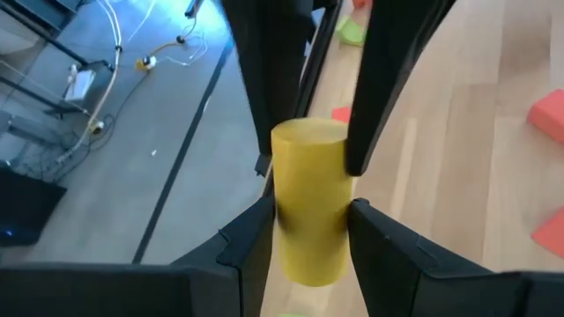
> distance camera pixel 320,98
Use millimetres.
450 millimetres from the camera.
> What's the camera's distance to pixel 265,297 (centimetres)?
Roughly 35.7 centimetres.
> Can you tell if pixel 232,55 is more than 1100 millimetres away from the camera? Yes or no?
Yes.
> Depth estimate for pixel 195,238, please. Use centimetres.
Roughly 146.9 centimetres from the viewpoint.
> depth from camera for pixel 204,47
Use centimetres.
220.1 centimetres from the camera.
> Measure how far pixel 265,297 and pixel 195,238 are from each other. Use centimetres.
~121.6 centimetres
